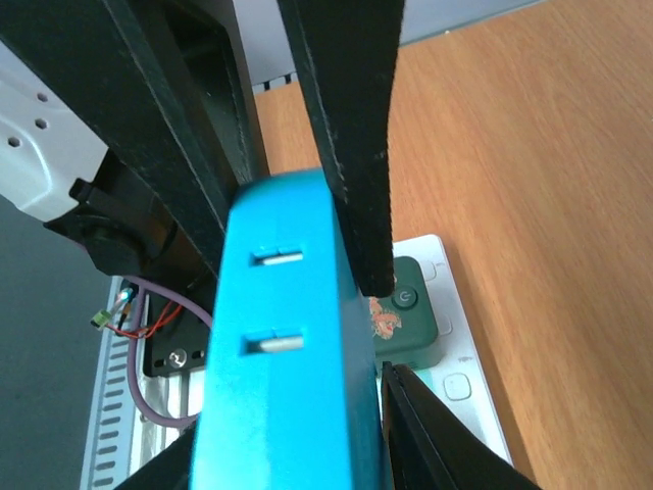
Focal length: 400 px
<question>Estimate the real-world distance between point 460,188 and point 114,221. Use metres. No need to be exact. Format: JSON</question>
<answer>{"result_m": 0.28}</answer>
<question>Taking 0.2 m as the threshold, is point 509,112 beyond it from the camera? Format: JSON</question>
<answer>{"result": true}</answer>
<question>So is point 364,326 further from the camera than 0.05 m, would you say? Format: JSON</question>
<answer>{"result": true}</answer>
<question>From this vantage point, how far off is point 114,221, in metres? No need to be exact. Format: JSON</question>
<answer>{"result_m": 0.25}</answer>
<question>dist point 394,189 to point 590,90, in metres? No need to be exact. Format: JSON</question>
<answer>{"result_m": 0.21}</answer>
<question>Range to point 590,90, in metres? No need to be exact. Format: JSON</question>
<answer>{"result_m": 0.37}</answer>
